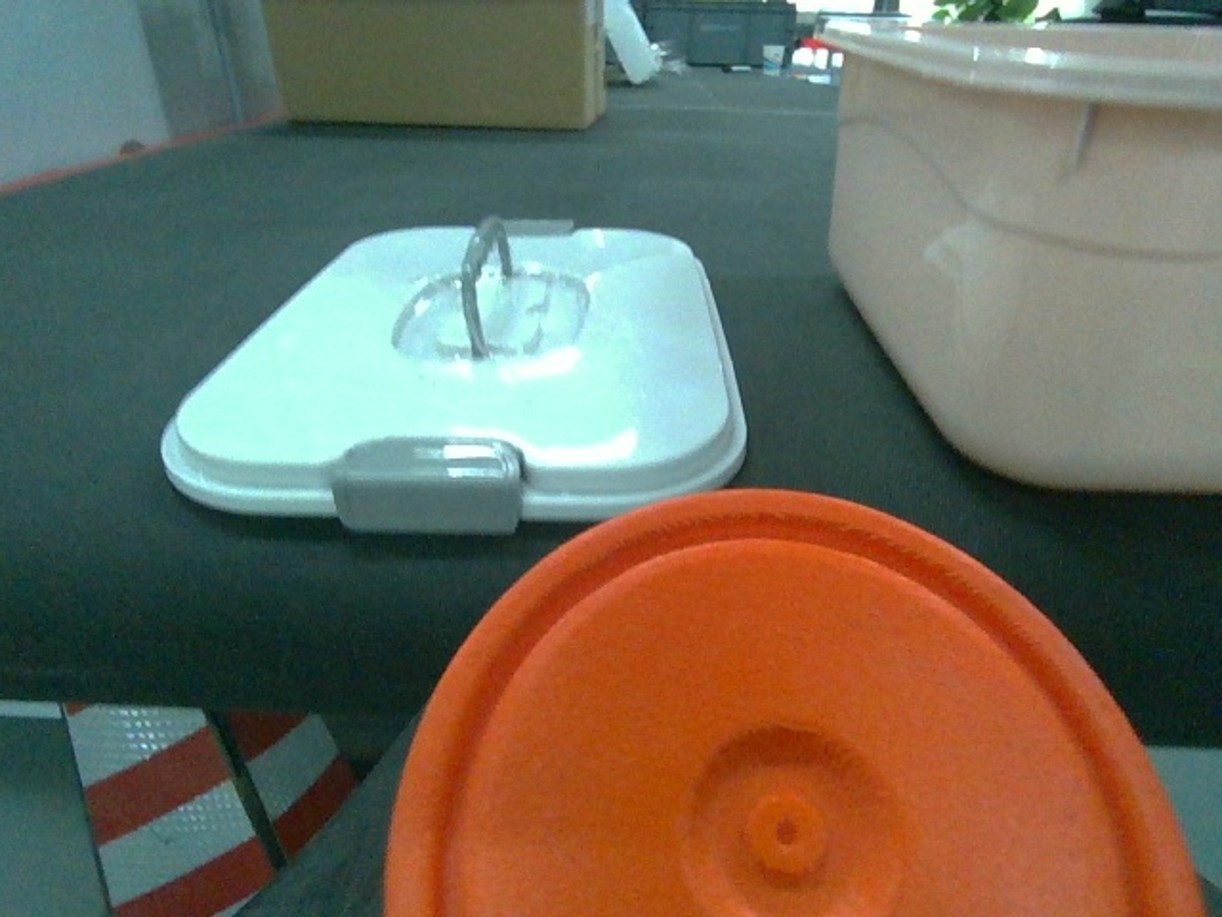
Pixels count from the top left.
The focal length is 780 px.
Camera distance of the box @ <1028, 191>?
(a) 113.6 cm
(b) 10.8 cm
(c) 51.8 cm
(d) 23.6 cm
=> d
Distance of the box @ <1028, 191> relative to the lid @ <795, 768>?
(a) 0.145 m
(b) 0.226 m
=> b
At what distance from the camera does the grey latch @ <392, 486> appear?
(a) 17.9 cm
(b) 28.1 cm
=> b
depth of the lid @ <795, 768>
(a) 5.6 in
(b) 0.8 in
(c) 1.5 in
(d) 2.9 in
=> d
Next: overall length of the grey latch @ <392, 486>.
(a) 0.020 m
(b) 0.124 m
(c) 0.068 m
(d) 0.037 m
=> c
